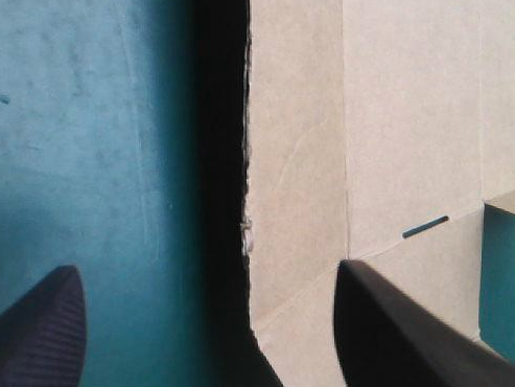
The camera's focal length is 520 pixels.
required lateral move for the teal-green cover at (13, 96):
Left.
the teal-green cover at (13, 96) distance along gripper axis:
5.4 centimetres.
